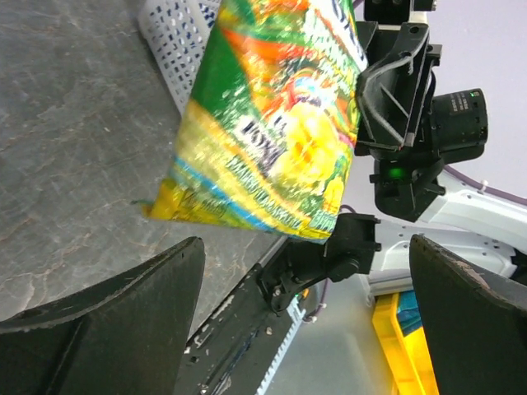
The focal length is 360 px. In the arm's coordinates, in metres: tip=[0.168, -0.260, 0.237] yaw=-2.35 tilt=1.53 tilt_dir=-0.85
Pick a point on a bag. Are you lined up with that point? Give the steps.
Bag: at (258, 172)
Where the gripper would land if lowered straight down: (22, 322)
Error right in the picture ~ -0.023 m (measured in the arm's xy plane; from this camera angle, the point appears right of the landing spot)
Error up in the picture ~ 0.026 m
Picture right, in the arm's axes = (cos(yaw), sin(yaw)) = (cos(-2.35), sin(-2.35)) = (-0.703, -0.711)
Picture up, in the arm's axes = (-sin(yaw), cos(yaw)) = (0.711, -0.703)
Move = error right * picture right + error up * picture up = -0.023 * (-0.703, -0.711) + 0.026 * (0.711, -0.703) = (0.035, -0.002) m
Goal = tip + move = (0.168, -0.260) + (0.035, -0.002) = (0.203, -0.262) m
Length of the move = sqrt(0.035**2 + (-0.002)**2) = 0.035 m
Lined up (within 0.02 m)? 0.035 >= 0.02, so no
